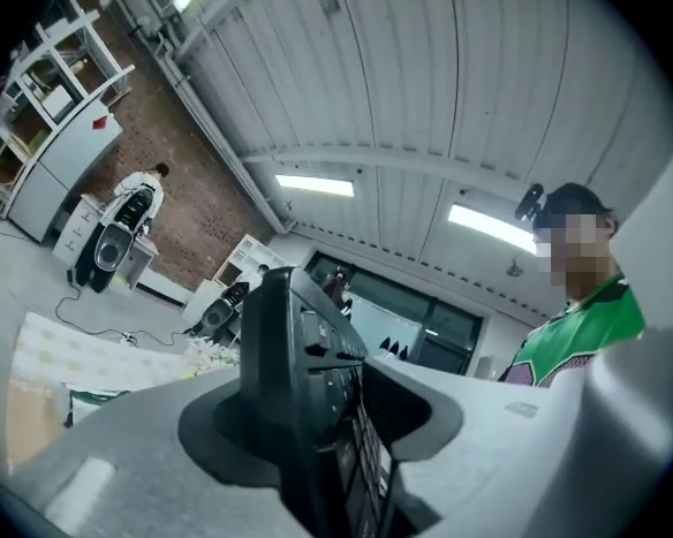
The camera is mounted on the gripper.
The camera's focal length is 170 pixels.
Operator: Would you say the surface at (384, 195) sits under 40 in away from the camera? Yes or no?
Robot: No.
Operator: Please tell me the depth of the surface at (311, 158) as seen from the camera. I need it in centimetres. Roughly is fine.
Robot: 191 cm.
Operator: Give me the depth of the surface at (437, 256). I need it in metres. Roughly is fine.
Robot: 2.57 m.
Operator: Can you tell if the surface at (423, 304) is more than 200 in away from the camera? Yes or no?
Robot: No.
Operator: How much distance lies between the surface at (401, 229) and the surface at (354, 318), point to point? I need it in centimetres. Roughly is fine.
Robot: 179 cm.
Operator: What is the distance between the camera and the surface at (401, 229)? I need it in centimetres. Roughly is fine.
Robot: 253 cm.
